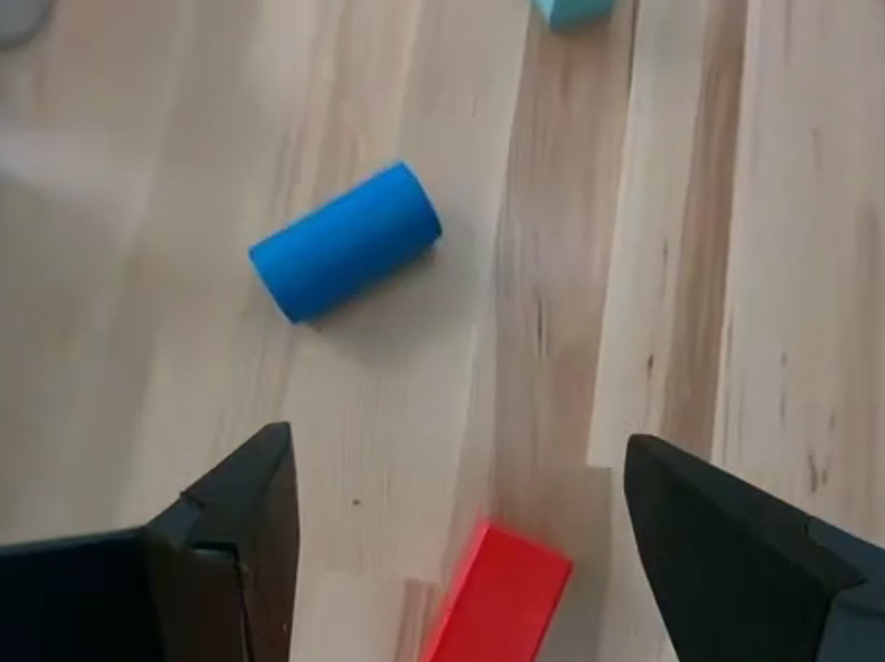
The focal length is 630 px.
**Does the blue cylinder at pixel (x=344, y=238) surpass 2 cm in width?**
yes

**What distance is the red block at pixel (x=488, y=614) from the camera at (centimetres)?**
18.9 cm

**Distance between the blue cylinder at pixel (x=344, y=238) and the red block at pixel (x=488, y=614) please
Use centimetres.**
12.6 cm

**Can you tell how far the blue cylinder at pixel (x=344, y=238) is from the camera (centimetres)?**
20.6 cm

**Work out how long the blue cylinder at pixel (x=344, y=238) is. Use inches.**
2.4 in

